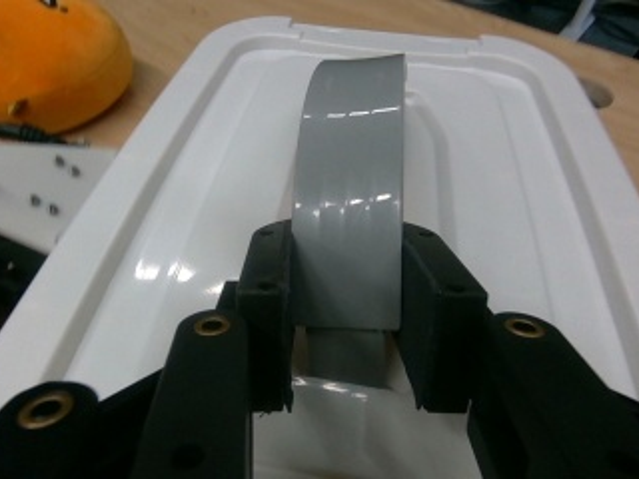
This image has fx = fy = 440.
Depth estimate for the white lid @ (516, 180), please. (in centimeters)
18.0 centimeters
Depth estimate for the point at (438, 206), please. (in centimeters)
17.2 centimeters
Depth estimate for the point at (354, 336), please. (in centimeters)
10.0 centimeters
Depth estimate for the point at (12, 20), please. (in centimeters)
30.1 centimeters
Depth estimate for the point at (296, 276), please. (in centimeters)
10.2 centimeters
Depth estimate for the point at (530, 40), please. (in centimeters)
46.5 centimeters
